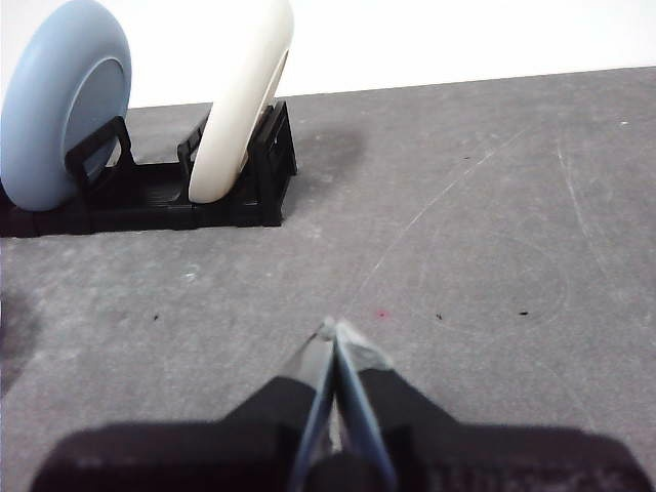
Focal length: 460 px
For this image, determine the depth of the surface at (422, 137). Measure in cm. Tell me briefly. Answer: That's 55.3 centimeters.
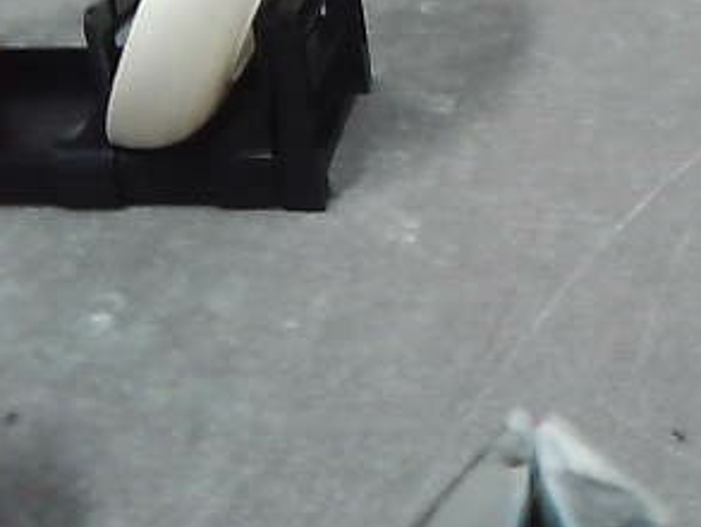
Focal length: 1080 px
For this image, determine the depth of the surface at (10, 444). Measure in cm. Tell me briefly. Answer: That's 33.3 centimeters.
